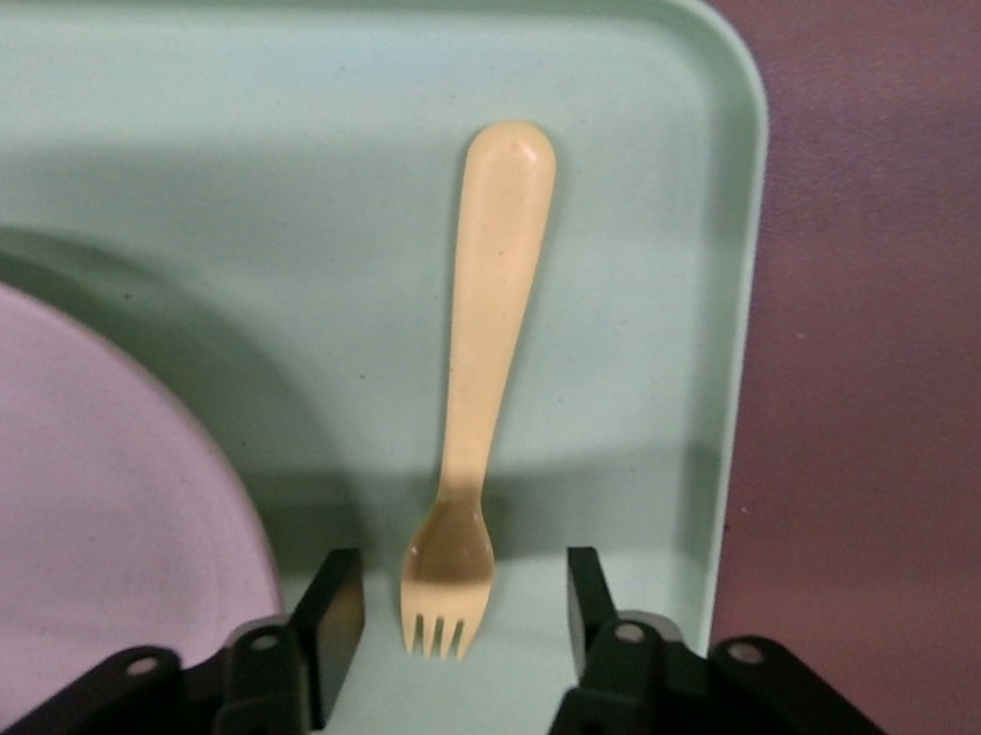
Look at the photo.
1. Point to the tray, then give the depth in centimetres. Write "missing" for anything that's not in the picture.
(226, 135), 15.0 cm
